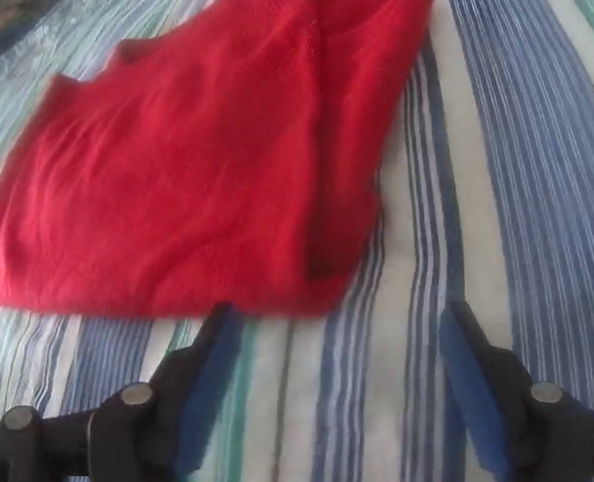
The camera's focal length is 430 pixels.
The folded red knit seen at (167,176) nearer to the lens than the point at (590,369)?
no
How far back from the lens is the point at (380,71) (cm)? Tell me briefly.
Approximately 15.7 cm.
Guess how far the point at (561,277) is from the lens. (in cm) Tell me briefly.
10.6 cm from the camera.
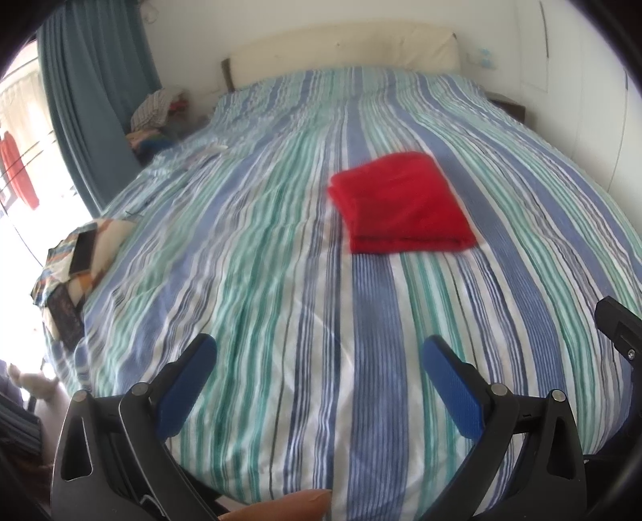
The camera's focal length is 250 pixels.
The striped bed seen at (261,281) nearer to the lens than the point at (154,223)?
yes
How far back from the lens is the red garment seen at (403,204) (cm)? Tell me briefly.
Approximately 33.5 cm.
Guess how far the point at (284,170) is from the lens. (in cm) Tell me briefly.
54.7 cm from the camera.
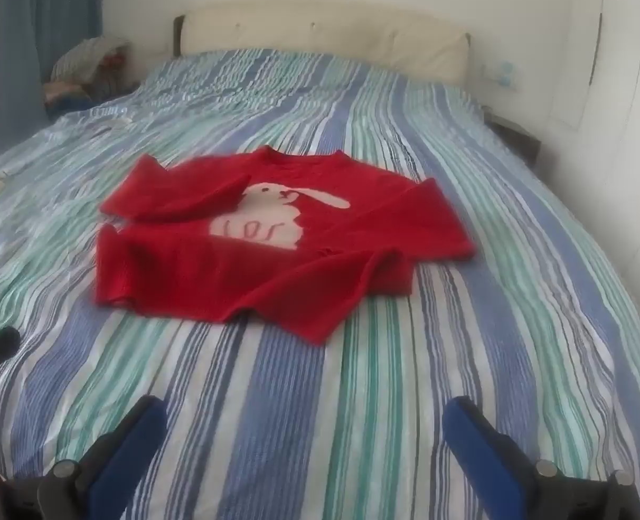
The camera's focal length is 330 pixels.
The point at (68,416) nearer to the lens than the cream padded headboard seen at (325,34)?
yes
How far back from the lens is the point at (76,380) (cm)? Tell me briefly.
Approximately 20.2 cm.
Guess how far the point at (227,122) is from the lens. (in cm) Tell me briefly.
78.7 cm from the camera.
